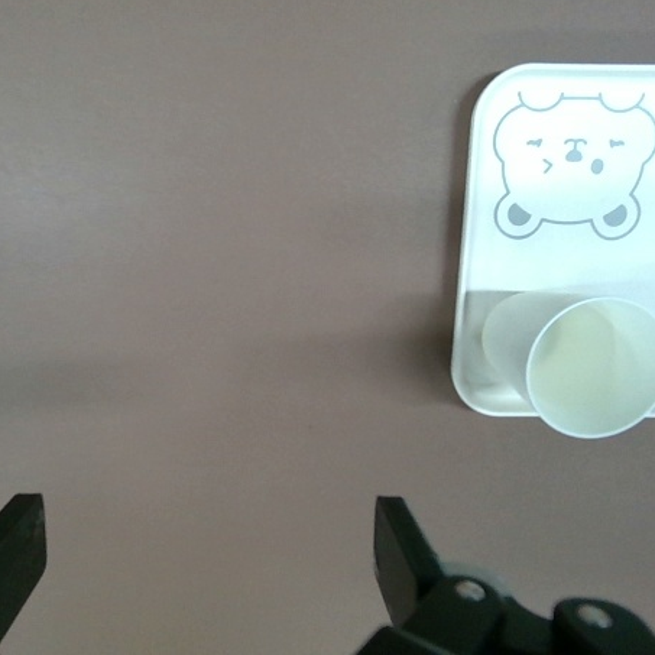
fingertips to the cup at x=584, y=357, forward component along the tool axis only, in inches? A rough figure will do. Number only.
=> 8
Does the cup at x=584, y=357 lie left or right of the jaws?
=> right
